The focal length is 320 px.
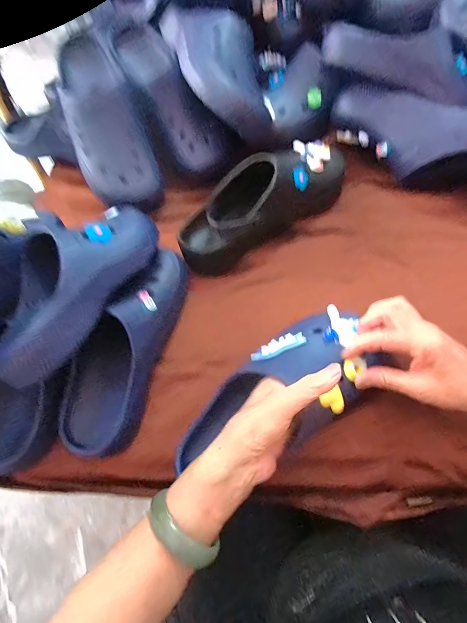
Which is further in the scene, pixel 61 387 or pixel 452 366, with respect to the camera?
pixel 61 387

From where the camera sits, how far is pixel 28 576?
0.81 metres

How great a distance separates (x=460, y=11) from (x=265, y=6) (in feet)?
0.99

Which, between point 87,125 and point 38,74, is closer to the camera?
point 87,125

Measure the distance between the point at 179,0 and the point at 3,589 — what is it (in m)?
1.31

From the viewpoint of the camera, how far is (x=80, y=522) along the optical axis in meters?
0.85

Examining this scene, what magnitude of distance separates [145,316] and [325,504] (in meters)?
0.28

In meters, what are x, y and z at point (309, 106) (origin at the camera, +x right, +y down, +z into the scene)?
(0.130, -0.352, 0.553)

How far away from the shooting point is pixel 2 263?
327 mm

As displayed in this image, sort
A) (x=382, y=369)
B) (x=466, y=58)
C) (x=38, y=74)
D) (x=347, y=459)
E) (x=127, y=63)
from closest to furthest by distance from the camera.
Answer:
(x=382, y=369)
(x=347, y=459)
(x=466, y=58)
(x=127, y=63)
(x=38, y=74)

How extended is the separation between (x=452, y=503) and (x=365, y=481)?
8.9 cm

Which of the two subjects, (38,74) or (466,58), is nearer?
(466,58)

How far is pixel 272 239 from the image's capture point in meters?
0.49

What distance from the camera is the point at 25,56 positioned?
88.5 cm

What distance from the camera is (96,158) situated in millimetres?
498

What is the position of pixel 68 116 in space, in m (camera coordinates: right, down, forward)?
(-0.250, -0.296, 0.489)

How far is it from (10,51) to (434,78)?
3.464 feet

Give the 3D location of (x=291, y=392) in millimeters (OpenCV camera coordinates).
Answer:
(47, 66, 263)

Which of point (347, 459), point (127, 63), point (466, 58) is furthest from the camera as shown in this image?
point (127, 63)

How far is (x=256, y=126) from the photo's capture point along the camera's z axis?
48.0 cm

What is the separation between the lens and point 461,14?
457mm

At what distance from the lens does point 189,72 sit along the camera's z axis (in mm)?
463

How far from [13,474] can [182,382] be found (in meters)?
0.21
